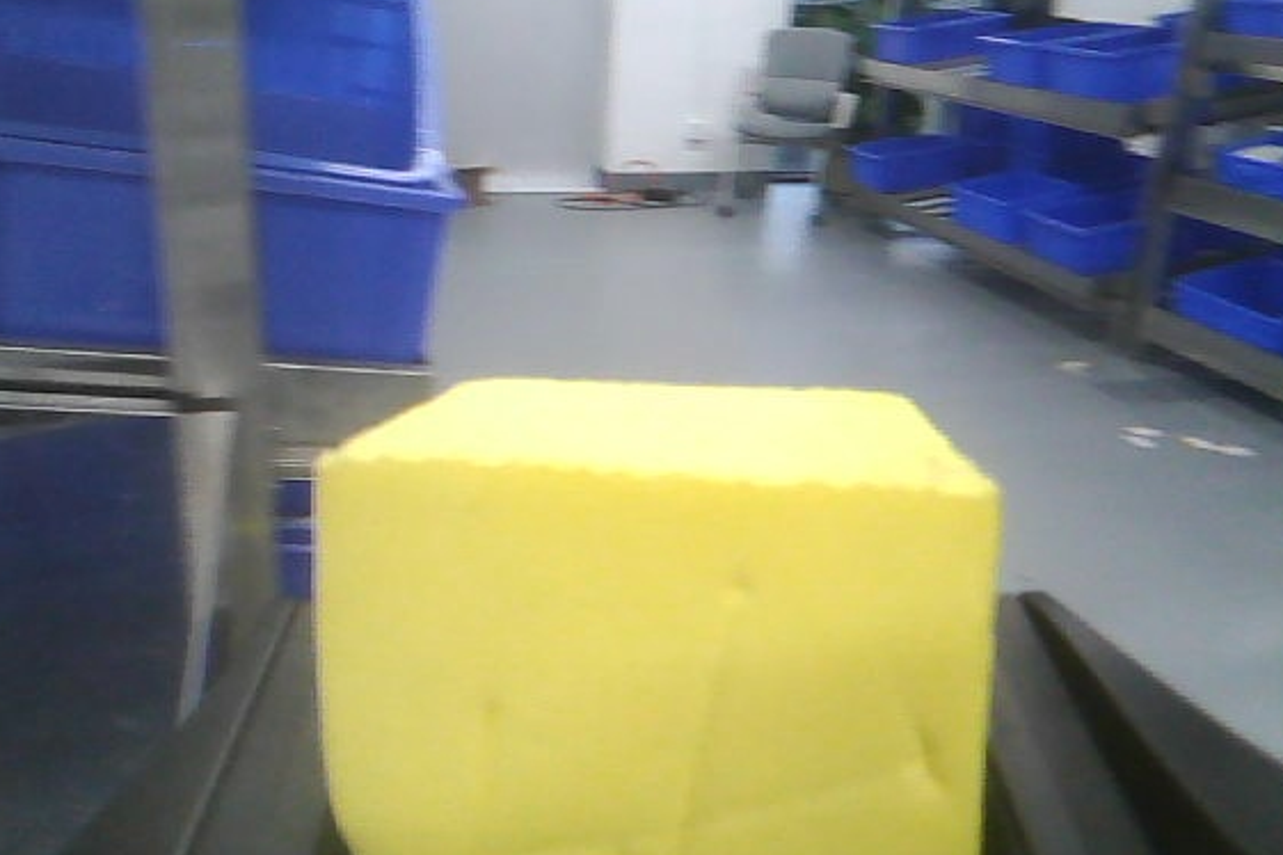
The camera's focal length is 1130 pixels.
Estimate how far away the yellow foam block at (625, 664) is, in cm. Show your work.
True span: about 4.8 cm
Opposite edges: (319, 664), (993, 664)
Span in pixels = 993 - 319 = 674 px
Depth = focal length * true span / span in pixels = 1130 * 4.8 / 674 = 8.0 cm
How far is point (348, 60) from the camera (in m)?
1.299
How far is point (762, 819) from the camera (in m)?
0.082
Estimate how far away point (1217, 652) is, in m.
2.048
